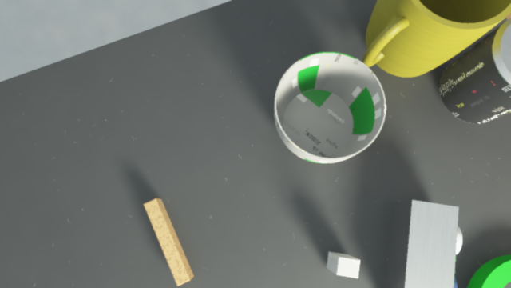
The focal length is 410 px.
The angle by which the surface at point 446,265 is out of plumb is 90 degrees.
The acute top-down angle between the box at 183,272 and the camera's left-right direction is 65 degrees.
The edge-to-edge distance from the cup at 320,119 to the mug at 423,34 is 12 millimetres.
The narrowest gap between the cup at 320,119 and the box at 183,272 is 135 millimetres.
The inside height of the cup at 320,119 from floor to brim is 73 millimetres.
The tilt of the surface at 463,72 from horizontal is 90 degrees.
